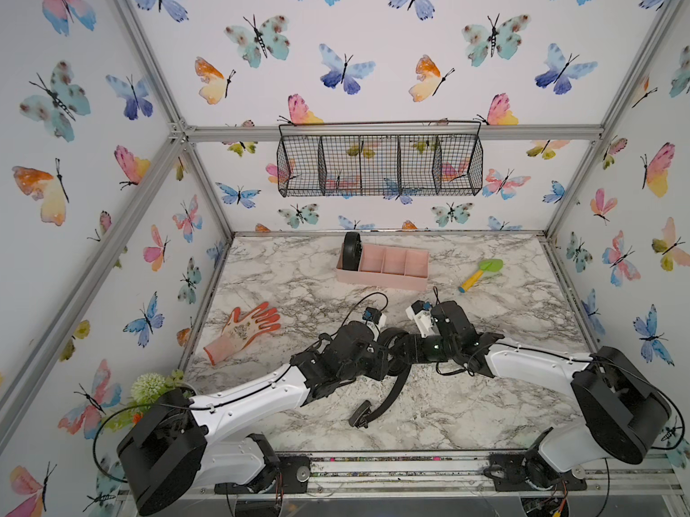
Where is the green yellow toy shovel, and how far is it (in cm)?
(490, 266), 111.7 cm
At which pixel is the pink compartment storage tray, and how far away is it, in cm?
(386, 266), 114.4 cm
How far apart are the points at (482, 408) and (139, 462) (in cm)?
71.9
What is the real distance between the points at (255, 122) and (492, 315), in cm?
89.1
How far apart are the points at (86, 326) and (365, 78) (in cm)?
84.2
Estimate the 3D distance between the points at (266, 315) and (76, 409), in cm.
45.2
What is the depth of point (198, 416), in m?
0.444
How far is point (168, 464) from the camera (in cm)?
41.2
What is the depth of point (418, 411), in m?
0.844
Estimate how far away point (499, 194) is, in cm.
116.1
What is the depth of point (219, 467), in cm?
52.9
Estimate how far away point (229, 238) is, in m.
1.255
